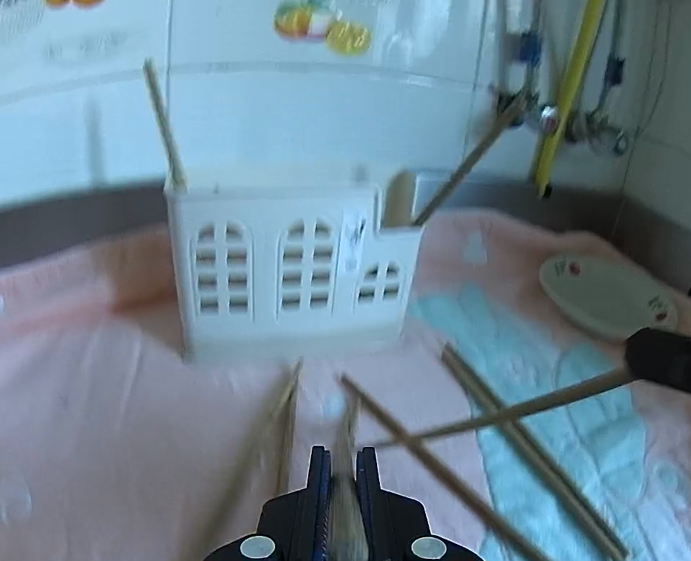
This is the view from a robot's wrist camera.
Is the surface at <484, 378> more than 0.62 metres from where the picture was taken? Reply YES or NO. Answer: NO.
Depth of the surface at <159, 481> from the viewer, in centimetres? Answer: 23.2
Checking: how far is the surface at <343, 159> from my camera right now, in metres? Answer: 0.466
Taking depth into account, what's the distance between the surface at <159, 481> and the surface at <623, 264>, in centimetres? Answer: 60.1
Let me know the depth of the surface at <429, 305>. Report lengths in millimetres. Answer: 454
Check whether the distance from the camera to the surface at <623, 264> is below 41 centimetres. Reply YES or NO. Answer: NO.
